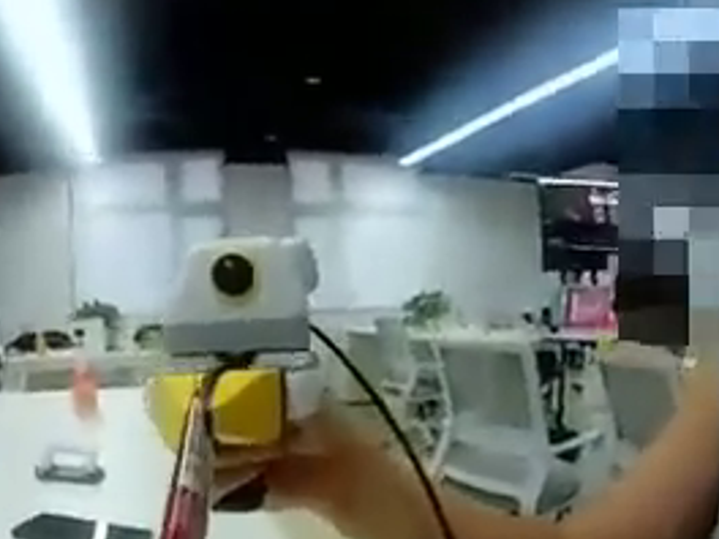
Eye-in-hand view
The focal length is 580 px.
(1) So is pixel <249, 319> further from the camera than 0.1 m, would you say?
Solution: yes
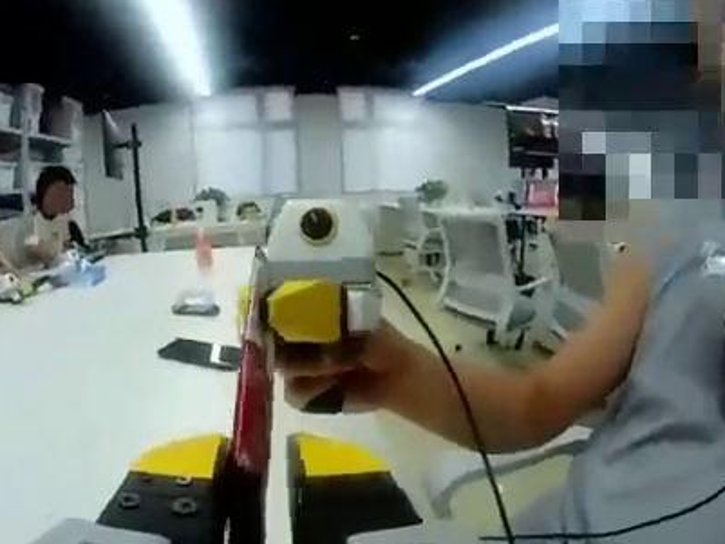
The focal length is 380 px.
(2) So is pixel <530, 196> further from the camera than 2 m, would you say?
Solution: yes
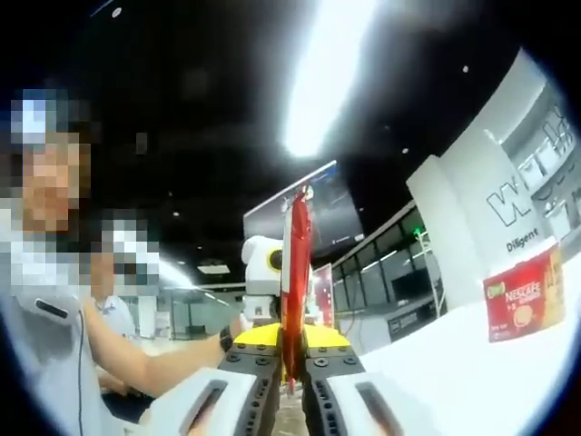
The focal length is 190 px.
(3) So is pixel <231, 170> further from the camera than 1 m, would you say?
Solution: yes
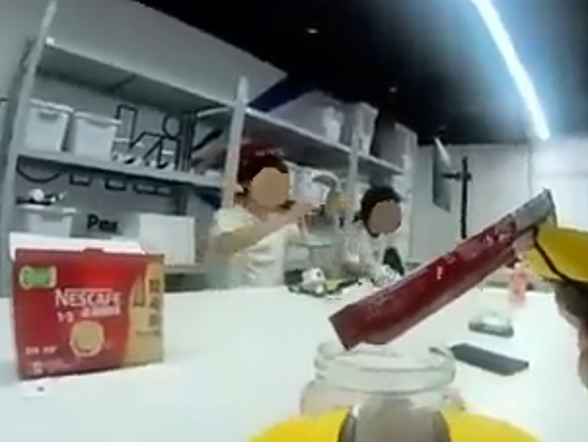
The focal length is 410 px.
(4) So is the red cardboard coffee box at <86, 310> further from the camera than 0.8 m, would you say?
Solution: no
